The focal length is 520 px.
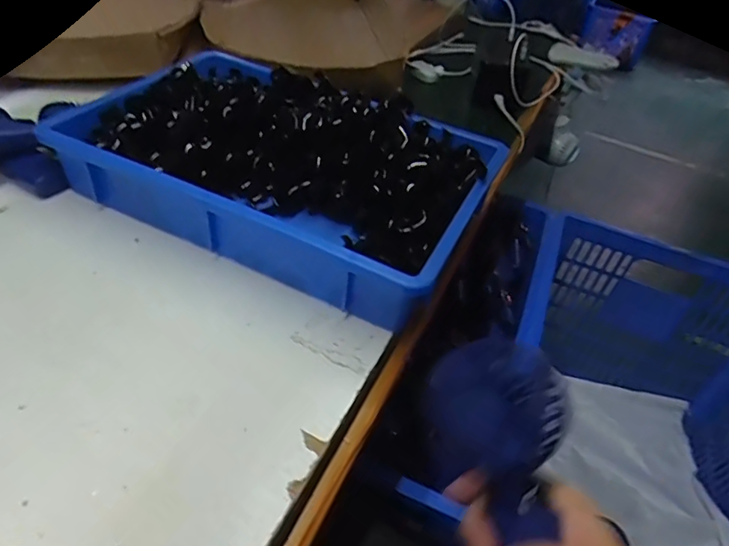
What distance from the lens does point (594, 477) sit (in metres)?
0.987

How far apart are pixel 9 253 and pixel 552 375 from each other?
106.5 centimetres

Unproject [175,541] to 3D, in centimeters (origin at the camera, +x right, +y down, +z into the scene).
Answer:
(-12.0, 17.1, 33.2)

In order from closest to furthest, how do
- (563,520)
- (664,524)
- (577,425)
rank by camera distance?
(563,520) → (664,524) → (577,425)

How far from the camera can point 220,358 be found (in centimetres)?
44.7

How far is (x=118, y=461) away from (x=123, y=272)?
0.665ft

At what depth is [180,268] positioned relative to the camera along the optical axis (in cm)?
51.9

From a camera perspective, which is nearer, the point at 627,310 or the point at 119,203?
the point at 119,203

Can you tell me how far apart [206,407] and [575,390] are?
40.22 inches

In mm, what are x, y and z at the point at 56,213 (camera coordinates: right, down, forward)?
(-332, -64, 563)

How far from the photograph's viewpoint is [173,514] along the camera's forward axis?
343 millimetres

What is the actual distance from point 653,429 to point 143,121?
122.5 centimetres

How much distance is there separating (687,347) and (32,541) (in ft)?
4.007

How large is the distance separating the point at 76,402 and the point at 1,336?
0.337 feet

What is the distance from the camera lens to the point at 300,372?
44.1 cm

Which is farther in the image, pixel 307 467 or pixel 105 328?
pixel 105 328

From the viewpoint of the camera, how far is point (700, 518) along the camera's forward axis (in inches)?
36.40

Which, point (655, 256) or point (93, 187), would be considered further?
point (655, 256)

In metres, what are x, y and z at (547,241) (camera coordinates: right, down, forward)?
(0.379, -0.066, 1.081)

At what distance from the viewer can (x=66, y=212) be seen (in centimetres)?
56.6

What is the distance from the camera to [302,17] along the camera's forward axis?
99.6 cm

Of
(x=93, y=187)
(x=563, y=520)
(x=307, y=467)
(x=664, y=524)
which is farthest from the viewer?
(x=664, y=524)

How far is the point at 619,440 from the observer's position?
1146 millimetres
